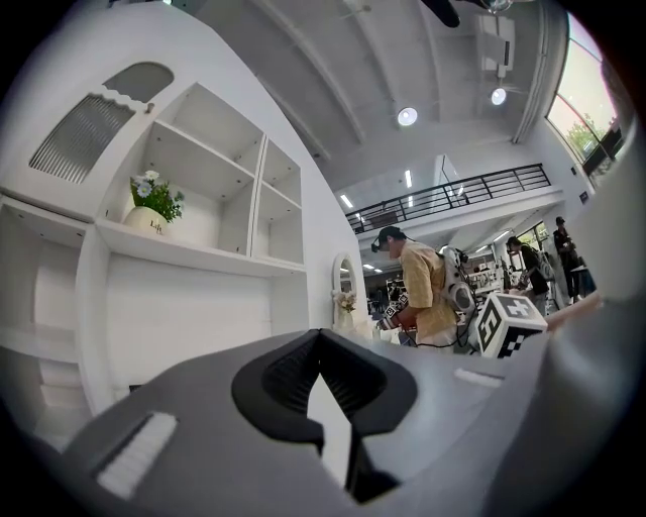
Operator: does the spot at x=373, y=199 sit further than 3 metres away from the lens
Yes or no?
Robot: yes
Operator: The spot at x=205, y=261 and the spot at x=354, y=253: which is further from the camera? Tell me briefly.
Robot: Farther: the spot at x=354, y=253
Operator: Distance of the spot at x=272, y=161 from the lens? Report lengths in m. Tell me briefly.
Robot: That's 0.737 metres.
